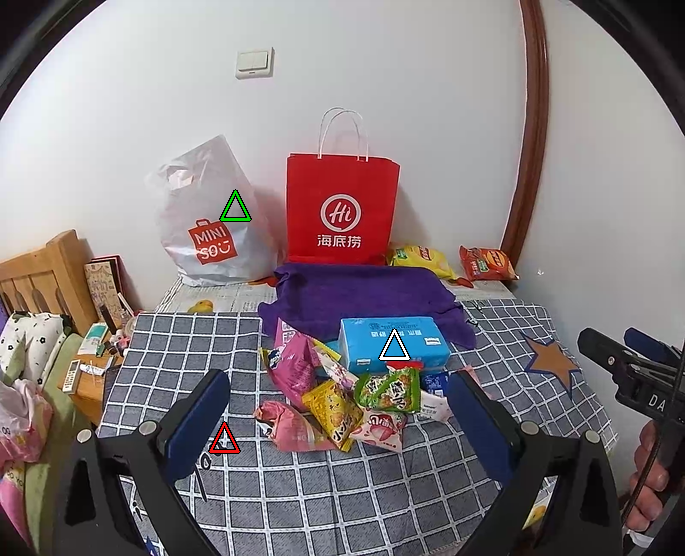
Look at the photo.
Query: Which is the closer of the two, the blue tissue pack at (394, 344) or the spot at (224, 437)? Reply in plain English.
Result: The spot at (224, 437) is closest.
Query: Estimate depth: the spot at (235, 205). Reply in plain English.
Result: Roughly 45.0 cm.
